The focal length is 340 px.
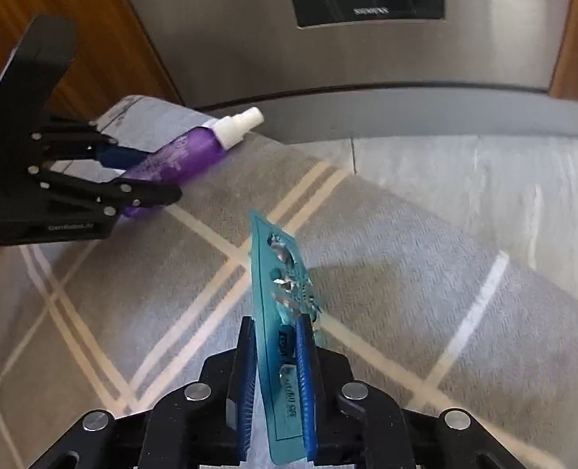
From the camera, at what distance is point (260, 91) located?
18.59 inches

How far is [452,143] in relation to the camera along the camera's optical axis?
505 millimetres

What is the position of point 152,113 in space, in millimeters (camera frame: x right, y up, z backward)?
(-139, 125, -309)

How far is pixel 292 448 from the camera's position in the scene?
105 mm

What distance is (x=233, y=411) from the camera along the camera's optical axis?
0.235ft

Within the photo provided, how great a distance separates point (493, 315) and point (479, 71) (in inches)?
16.22

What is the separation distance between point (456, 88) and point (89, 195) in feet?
1.617

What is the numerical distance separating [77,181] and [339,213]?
0.158 m

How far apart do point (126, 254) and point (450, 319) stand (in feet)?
0.700

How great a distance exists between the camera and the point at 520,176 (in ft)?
1.460

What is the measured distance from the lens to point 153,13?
34.4 cm

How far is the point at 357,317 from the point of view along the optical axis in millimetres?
166

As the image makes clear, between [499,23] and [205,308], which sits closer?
[205,308]

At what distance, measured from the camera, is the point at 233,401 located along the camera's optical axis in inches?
2.91

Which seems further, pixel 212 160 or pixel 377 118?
pixel 377 118

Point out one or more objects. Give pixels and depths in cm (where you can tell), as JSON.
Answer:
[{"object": "bottle", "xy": [190, 153], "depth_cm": 23.0}, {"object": "teal blister pack", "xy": [280, 267]}, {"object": "mat", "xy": [414, 300], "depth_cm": 16.3}]

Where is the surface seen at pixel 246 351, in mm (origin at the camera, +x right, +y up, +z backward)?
(-13, -35, -96)

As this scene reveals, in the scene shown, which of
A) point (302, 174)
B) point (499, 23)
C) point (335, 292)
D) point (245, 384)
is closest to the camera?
point (245, 384)
